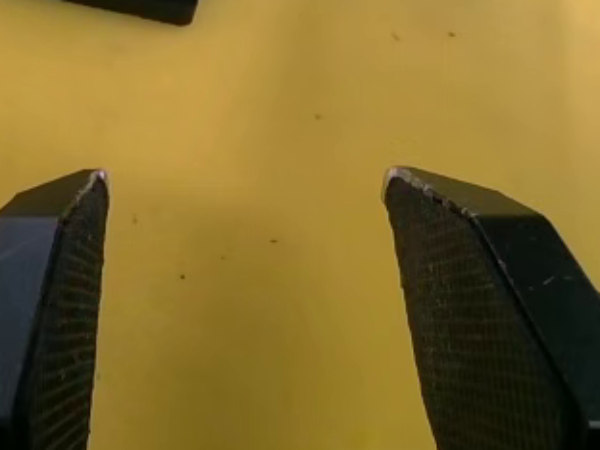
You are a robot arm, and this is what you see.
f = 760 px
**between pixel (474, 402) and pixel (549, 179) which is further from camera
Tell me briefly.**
My answer is pixel (549, 179).

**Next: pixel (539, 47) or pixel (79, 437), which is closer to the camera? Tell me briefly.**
Pixel (79, 437), I think.

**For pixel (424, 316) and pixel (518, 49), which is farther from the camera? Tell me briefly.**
Pixel (518, 49) is further away.

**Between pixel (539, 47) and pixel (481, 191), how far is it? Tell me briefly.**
Close to 0.179 m.

